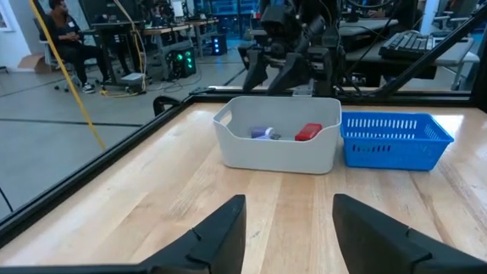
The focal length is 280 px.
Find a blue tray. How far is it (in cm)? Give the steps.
Pixel: (393, 140)
Edge pixels: (343, 139), (451, 142)
Apparent size = sqrt((451 - 343)**2 + (142 - 139)**2) = 108 px
Actual size ~ 14.2 cm
Depth = focal length * actual size / apparent size = 280 * 14.2 / 108 = 36.8 cm
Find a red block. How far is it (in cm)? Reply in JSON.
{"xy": [308, 130], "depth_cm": 44.5}
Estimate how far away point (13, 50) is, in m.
4.818
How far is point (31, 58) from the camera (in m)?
4.892
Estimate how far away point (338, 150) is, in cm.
47.9
